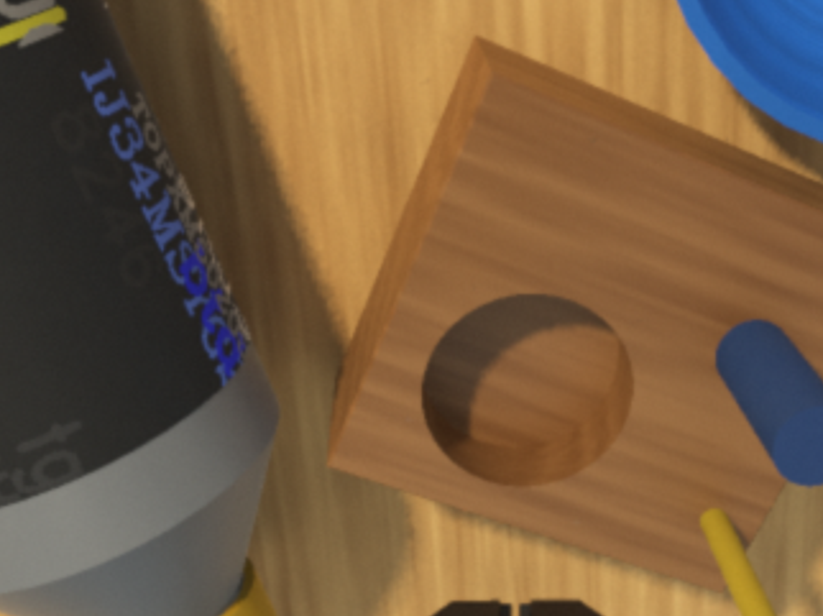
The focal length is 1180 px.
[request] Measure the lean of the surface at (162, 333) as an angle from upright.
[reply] 35 degrees
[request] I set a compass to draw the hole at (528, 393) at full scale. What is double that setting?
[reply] 3.4 cm
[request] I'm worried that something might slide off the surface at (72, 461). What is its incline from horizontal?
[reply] 18 degrees
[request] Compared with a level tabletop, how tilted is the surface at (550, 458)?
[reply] 90 degrees
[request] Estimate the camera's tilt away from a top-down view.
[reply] 21 degrees
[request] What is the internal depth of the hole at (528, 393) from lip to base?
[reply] 1.4 cm
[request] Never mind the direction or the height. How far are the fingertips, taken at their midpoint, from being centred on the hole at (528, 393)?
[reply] 0.9 cm
